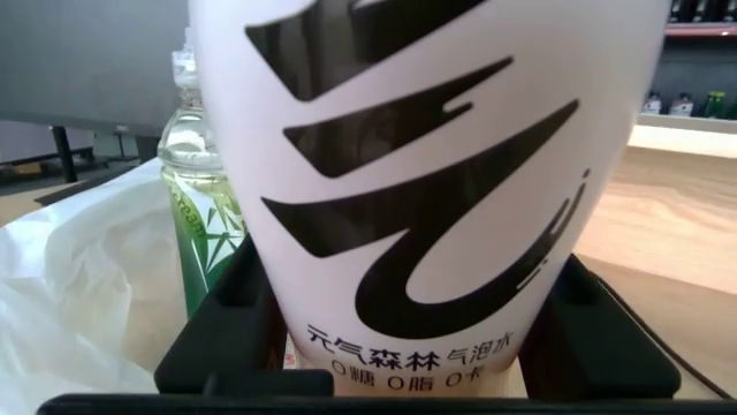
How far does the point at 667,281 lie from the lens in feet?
1.356

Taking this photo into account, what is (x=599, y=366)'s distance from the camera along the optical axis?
6.8cm

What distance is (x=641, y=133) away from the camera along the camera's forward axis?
0.320 meters

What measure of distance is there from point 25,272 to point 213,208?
0.105 m

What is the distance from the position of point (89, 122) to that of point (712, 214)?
0.811m

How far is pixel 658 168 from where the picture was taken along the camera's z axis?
0.396 m

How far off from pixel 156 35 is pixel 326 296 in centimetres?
59.9

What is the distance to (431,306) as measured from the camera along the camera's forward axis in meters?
0.065

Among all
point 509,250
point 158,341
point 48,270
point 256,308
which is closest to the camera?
point 509,250

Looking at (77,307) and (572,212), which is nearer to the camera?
(572,212)

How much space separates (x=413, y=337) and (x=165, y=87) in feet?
1.945

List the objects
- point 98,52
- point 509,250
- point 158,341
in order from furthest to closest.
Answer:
1. point 98,52
2. point 158,341
3. point 509,250

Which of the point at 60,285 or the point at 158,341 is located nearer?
the point at 60,285

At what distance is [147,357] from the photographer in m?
0.257

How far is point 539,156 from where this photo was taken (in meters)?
0.052

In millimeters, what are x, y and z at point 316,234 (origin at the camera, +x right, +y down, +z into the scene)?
(-8, 4, 60)

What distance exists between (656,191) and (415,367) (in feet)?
1.467

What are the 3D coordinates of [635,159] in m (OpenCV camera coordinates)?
(0.286, -0.049, 0.404)

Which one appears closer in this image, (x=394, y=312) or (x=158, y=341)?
(x=394, y=312)

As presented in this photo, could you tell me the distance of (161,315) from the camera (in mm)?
285

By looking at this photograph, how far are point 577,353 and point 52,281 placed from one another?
0.264 meters

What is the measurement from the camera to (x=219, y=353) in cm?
7.1

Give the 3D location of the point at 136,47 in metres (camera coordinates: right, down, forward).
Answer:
(-0.329, -0.225, 0.536)
